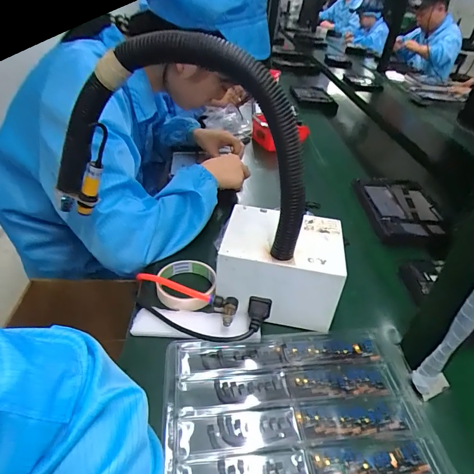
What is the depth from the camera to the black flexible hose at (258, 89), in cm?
41.1
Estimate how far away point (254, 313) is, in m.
0.435
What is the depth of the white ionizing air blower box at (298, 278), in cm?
49.2
